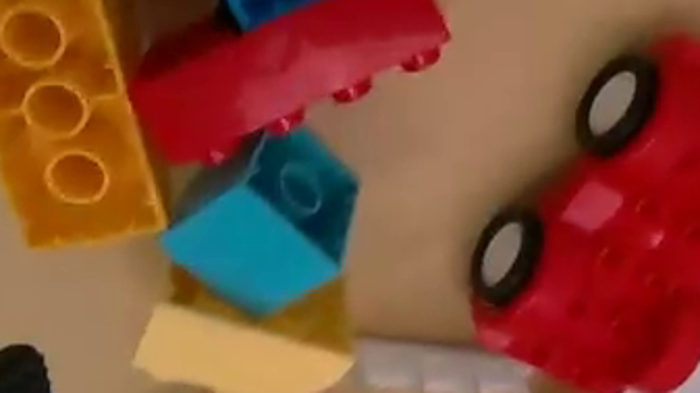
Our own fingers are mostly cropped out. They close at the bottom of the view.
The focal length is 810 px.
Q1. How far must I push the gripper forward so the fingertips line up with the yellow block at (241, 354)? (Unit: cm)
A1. Approx. 7.5 cm.

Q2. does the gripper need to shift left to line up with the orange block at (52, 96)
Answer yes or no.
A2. yes

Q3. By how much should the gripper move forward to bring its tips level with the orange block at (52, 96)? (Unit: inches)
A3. Roughly 3.6 in ahead of the tips.

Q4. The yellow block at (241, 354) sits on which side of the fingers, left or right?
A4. Left, judging by the image.

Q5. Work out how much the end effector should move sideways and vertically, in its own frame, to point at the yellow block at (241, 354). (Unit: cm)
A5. The gripper should go 4.8 cm left and 6.8 cm down.

